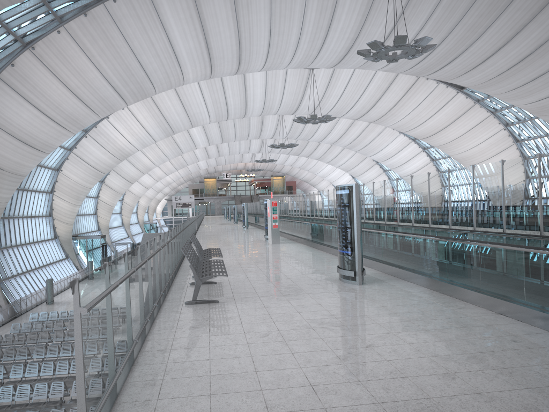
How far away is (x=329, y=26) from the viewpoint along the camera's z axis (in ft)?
96.4

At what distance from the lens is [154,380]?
13.8 feet

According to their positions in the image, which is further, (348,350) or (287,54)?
(287,54)

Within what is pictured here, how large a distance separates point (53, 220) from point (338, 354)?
46884mm

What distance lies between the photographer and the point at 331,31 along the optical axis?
2994 centimetres

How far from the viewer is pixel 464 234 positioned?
953 centimetres

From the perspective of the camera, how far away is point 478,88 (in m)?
38.4

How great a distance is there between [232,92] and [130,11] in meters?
20.9

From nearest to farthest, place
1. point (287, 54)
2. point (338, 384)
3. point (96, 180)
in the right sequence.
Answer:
point (338, 384)
point (287, 54)
point (96, 180)

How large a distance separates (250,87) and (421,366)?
1704 inches

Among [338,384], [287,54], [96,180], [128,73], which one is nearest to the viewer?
[338,384]

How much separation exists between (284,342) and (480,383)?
2082 mm

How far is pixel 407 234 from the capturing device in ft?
30.0

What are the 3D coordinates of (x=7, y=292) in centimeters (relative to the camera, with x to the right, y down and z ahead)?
(-1822, 590, 3242)

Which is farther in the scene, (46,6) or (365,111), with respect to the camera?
(365,111)

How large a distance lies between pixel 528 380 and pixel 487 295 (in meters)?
2.68

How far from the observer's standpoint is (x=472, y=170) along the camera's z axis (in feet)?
31.4

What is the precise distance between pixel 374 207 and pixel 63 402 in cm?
1206

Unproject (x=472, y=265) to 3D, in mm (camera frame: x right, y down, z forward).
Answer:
(2905, 879, 6991)

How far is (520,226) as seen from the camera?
323 inches

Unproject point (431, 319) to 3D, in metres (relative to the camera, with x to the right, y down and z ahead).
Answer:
(1.98, 1.44, 6.00)

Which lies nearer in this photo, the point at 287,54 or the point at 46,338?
the point at 46,338

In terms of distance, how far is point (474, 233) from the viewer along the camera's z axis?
912 centimetres
